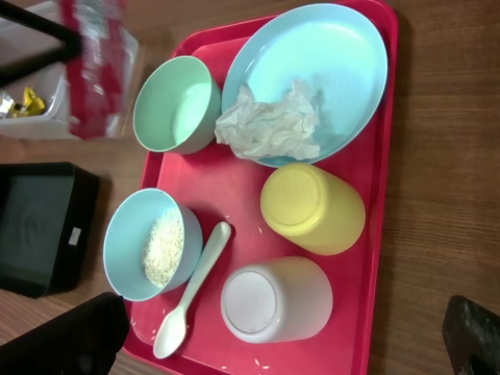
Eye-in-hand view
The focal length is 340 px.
How far are you from the yellow cup? Measure from the fingertips. (in cm) Number only.
Answer: 15.1
How far are you from the rice? Measure from the fingertips. (in cm) Number only.
Answer: 32.9
How far are you from the red tray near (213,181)? Measure from the fingertips. (in cm) Number only.
Answer: 31.4
